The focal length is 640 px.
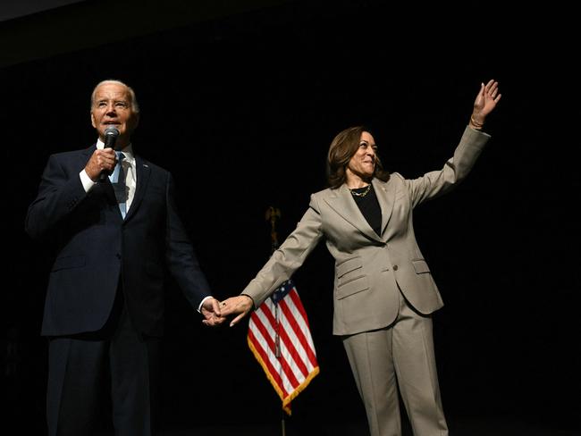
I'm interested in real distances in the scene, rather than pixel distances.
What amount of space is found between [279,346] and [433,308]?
83.1 inches

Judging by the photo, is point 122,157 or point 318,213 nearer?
point 122,157

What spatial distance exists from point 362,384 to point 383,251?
482 mm

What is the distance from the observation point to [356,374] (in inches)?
91.8

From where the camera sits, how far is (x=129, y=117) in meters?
2.18

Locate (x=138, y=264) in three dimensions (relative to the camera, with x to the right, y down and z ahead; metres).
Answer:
(-0.47, 0.15, 2.00)

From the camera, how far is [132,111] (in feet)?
7.22

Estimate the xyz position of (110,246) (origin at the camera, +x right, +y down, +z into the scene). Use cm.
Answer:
(-55, 9, 197)

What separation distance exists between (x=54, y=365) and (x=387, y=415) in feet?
3.73

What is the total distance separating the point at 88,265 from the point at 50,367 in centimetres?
32

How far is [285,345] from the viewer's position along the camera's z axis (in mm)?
4285

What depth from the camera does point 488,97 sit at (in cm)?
243

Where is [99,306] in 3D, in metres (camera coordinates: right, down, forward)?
(-0.56, 0.26, 1.89)

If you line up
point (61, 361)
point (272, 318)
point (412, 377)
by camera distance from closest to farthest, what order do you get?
point (61, 361) < point (412, 377) < point (272, 318)

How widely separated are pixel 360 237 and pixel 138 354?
0.91 metres

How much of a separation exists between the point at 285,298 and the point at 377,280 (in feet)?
6.86

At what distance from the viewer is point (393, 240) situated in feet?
7.76

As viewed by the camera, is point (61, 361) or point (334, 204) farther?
point (334, 204)

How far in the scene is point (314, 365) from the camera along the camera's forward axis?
419cm

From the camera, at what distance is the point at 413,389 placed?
223 centimetres

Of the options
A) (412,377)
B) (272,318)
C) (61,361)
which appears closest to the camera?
(61,361)

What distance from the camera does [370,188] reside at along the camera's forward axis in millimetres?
2521

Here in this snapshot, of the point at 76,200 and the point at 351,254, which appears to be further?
the point at 351,254
